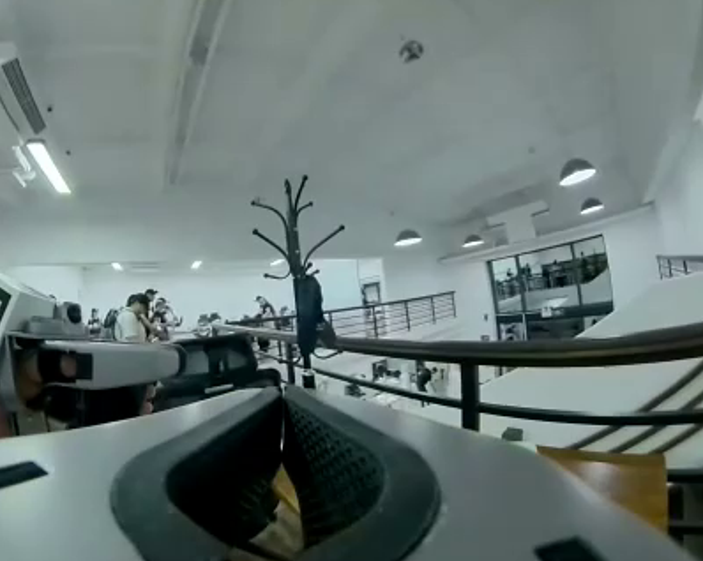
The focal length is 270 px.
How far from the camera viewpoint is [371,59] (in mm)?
2361

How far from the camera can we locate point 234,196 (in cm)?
433.5

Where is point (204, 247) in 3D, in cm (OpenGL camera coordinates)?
(-254.1, 55.4, -413.4)

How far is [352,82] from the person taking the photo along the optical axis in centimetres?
264.6

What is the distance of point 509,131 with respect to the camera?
393.7cm

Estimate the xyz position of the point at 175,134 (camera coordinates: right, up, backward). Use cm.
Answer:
(-202.7, 176.5, -244.7)

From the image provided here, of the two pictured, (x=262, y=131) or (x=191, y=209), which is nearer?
(x=262, y=131)

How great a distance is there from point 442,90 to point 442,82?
162 mm

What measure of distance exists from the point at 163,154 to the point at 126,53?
1637mm

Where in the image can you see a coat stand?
[297,249]

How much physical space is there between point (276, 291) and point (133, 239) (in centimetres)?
324.8

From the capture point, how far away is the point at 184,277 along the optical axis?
4.899 meters

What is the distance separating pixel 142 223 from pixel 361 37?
4.167 meters

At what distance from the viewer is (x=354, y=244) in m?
5.730

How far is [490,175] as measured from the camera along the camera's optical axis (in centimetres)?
541.6

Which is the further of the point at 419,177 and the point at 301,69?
the point at 419,177

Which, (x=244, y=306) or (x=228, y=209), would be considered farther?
(x=244, y=306)

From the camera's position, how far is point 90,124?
1765 millimetres
